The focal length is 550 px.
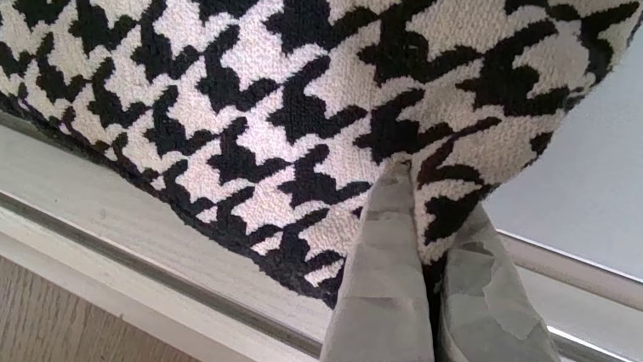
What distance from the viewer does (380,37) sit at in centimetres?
12.7

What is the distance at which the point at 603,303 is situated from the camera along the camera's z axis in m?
0.198

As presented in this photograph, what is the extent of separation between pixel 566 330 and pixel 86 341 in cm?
28.9

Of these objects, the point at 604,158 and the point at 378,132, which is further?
the point at 604,158

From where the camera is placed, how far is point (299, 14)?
0.450 ft

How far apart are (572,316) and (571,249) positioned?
0.026m

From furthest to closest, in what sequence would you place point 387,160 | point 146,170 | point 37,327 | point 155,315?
1. point 37,327
2. point 155,315
3. point 146,170
4. point 387,160

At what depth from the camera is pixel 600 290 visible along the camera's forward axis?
7.83 inches

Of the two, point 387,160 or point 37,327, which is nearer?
point 387,160

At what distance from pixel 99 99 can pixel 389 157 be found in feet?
0.357

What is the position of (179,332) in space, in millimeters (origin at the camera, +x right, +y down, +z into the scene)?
(-66, 71, 259)

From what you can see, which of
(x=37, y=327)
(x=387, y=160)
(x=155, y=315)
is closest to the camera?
(x=387, y=160)

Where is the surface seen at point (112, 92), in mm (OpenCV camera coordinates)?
(-67, -28, 186)

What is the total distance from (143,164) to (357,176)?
0.084 metres

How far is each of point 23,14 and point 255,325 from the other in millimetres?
146

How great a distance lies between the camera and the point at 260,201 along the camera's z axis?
6.39 inches

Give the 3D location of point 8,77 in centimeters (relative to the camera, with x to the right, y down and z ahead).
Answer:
(-11.7, -3.8, 21.8)

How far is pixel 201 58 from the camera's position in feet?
0.523

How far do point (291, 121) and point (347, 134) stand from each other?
0.017 meters

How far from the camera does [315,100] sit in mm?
142

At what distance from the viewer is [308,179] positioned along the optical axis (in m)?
0.150

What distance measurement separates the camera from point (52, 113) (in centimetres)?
21.1

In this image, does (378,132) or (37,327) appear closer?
(378,132)
